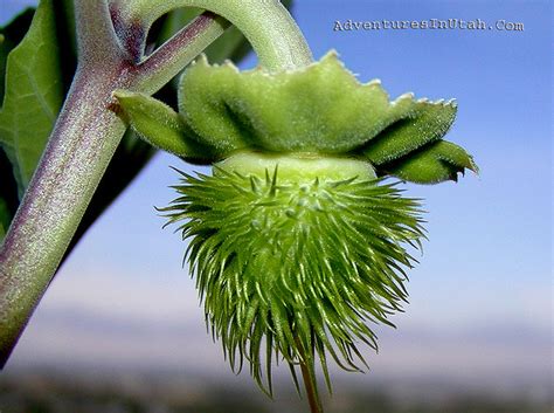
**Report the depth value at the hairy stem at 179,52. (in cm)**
20.7

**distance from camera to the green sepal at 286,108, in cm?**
20.0

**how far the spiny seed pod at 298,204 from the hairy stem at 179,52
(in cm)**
3.0

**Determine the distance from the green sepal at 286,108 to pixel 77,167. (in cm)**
3.2

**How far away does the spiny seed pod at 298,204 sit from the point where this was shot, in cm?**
20.4

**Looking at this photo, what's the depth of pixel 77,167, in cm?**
19.8

